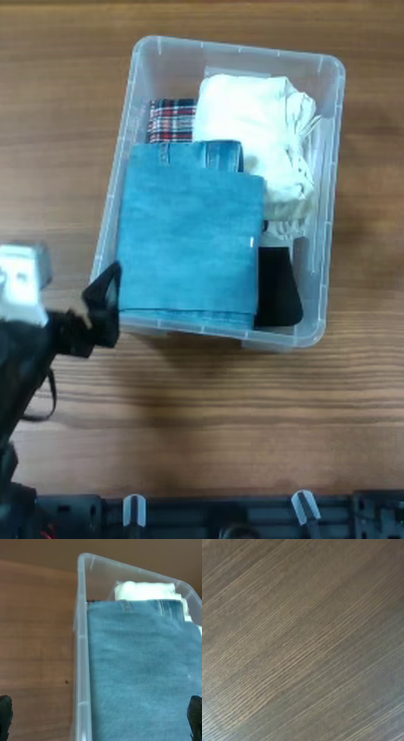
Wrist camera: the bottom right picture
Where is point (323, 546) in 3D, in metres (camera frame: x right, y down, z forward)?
(0.021, -0.108, 0.345)

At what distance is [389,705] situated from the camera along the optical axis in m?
0.322

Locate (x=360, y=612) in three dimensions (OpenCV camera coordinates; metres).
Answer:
(0.062, -0.030, 0.335)

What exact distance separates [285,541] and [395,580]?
13.1 cm

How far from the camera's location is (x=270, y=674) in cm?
32.6

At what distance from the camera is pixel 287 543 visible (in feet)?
1.135

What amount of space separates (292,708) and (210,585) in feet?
0.589

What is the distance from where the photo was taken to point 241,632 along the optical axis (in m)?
0.333

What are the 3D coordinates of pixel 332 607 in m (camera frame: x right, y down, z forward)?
(0.032, -0.037, 0.336)

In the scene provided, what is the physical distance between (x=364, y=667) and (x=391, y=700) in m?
0.045

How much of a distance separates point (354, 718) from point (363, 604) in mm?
128

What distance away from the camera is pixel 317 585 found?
33.9 cm

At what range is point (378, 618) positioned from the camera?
0.334m

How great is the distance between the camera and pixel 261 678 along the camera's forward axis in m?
0.325

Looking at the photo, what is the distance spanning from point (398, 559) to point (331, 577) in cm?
7.4

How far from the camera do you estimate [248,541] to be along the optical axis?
34.7 cm

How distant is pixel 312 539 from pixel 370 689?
0.185 meters

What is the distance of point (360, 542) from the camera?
1.132 ft
